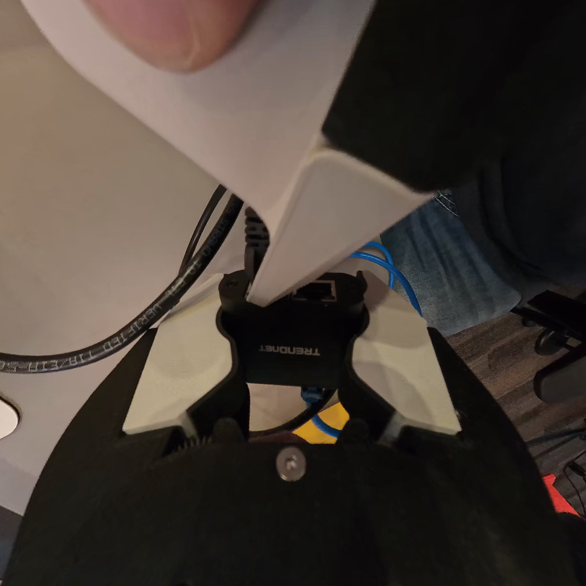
Is the camera closer to the surface at 124,211 than to the small black switch near 293,345? Reply YES or NO. Answer: NO.
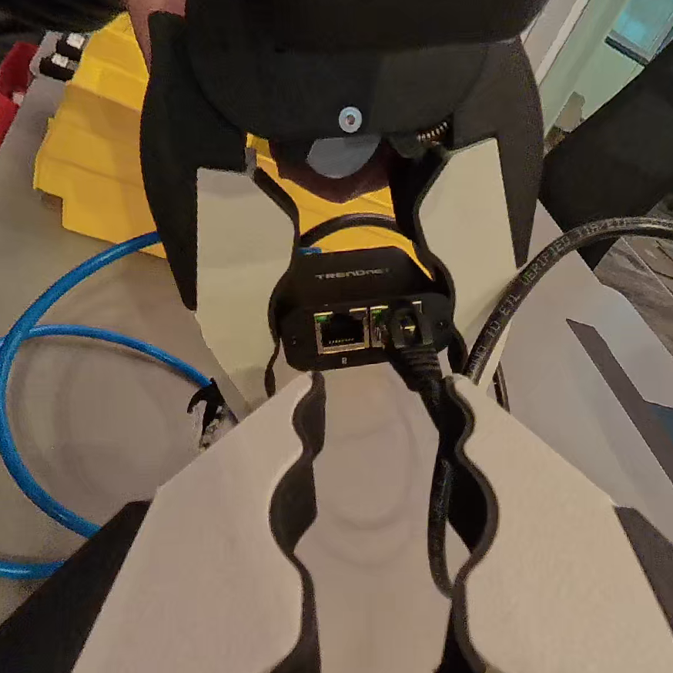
Is the camera closer to the surface at 309,384 than to the surface at 11,292? Reply YES or NO. Answer: YES.
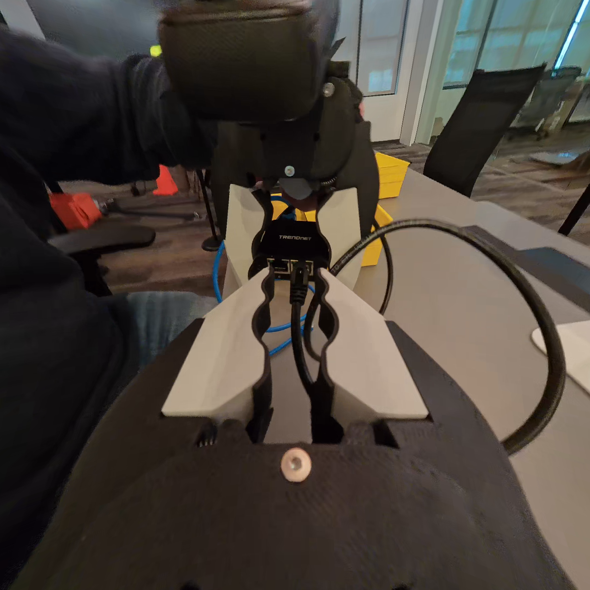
Is the camera closer to the surface at 423,94 than to the surface at 332,360? Reply YES or NO. Answer: NO.
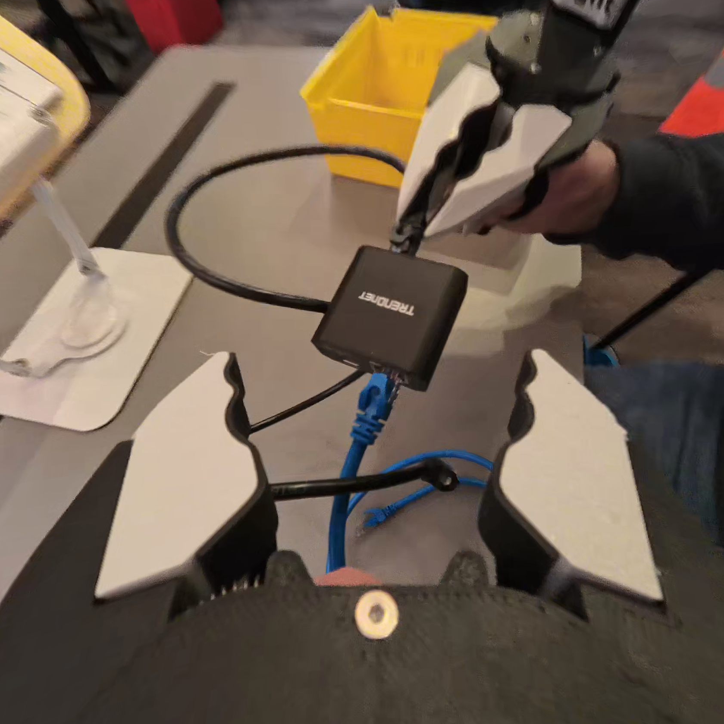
Is the camera closer to the grey table near 252,210 than to the surface at 133,418? Reply YES or NO. Answer: NO.
